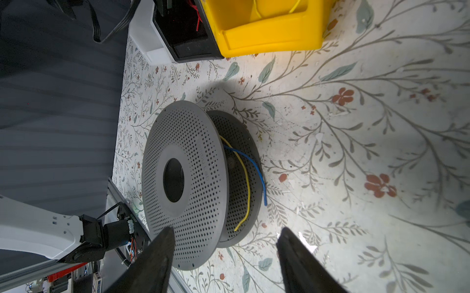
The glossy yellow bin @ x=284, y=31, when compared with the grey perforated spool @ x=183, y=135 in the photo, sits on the right.
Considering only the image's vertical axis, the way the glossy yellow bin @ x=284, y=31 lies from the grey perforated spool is up.
